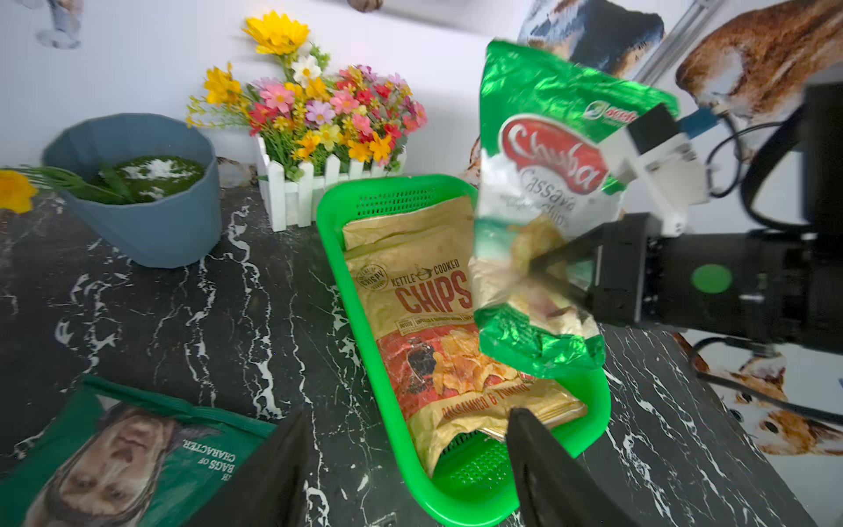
- Should someone behind the camera, looking the same way, grab the green-white cassava bag located at (x=548, y=151) with their left or right hand if they want to reach across their body?
= left
- Suppose you stand behind the camera facing the same way. Which shoulder, left or right, is the dark green bag located at (x=128, y=452) farther from?
= right
- If the green-white cassava bag located at (x=548, y=151) were knocked straight sideways toward the closer of the photo's left and right edges, which edge would it head for, left or right?
= right
